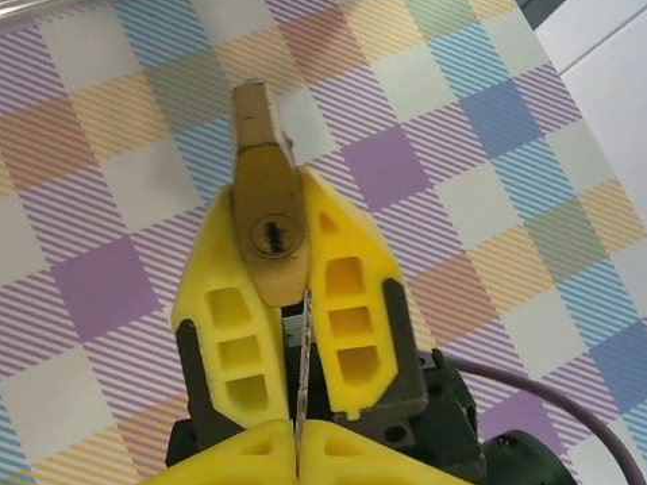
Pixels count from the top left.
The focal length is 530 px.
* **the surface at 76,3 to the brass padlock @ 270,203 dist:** 0.61 metres
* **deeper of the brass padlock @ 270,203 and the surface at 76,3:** the surface at 76,3
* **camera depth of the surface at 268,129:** 0.12 metres
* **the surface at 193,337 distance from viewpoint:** 0.14 metres
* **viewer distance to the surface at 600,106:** 1.78 metres
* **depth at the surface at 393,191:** 0.65 metres
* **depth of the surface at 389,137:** 0.66 metres
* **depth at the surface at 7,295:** 0.52 metres
